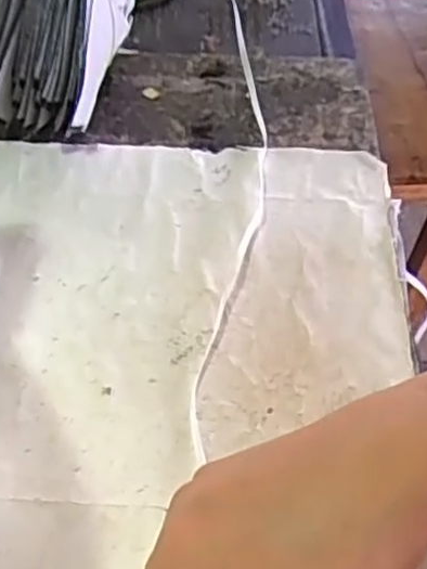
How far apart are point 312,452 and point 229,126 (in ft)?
0.92

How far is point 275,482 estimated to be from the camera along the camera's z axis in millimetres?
213

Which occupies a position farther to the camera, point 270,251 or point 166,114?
point 166,114

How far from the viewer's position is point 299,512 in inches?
8.04

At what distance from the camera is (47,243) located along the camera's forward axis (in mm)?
383

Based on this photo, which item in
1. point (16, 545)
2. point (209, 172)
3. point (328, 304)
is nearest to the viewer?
point (16, 545)

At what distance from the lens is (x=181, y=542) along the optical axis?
21.4 centimetres

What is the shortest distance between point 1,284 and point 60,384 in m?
0.07

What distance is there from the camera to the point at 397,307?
37.1 cm

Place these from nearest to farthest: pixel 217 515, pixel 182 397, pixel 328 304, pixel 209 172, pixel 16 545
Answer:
pixel 217 515, pixel 16 545, pixel 182 397, pixel 328 304, pixel 209 172

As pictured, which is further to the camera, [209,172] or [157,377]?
[209,172]

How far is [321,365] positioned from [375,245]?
0.09 meters

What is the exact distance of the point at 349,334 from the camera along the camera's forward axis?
0.36 meters

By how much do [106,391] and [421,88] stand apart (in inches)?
26.98

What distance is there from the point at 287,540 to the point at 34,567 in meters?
0.12

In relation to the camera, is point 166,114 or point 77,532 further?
point 166,114

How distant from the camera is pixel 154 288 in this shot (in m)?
0.37

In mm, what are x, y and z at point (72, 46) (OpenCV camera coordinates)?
(-76, -124, 398)

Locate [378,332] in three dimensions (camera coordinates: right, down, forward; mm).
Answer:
(82, 25, 361)

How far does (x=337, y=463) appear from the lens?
210mm

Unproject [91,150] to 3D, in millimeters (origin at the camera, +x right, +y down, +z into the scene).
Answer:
(-72, -77, 429)

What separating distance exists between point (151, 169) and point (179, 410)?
0.517 ft

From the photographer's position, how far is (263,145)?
0.44 meters
